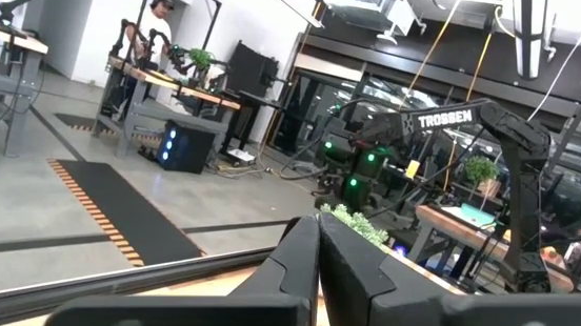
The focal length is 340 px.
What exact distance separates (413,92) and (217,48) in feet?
8.976

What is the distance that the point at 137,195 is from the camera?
99.05 inches

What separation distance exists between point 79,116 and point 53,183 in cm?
189.2

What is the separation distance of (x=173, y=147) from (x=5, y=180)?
1.389 meters

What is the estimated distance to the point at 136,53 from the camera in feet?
10.219

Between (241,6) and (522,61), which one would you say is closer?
(522,61)

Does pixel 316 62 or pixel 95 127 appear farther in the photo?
pixel 316 62

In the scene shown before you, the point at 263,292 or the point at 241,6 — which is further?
the point at 241,6

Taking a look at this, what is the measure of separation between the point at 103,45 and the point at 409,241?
4502 millimetres

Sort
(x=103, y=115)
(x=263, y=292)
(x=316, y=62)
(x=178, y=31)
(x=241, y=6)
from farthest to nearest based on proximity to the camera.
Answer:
(x=316, y=62) > (x=241, y=6) > (x=178, y=31) > (x=103, y=115) > (x=263, y=292)

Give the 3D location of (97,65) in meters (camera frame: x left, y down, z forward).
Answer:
(2.625, -1.322, 4.576)

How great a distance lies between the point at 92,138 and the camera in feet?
10.812

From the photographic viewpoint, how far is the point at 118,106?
3.243 meters

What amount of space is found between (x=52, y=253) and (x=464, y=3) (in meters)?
4.777

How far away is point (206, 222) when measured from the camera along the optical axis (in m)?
2.525

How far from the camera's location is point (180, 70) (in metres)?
3.396

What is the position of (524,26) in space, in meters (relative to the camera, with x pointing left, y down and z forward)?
(-2.190, -1.275, 3.221)

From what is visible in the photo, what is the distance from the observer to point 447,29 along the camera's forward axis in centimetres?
456.1

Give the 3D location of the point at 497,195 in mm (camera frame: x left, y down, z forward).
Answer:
(-1658, 258, 2740)

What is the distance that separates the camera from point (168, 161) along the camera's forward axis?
3.267 meters

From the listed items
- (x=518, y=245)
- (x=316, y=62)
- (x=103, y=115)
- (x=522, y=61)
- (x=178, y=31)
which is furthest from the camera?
(x=316, y=62)

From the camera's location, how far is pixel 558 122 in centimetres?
397.3

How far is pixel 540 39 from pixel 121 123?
13.609 feet
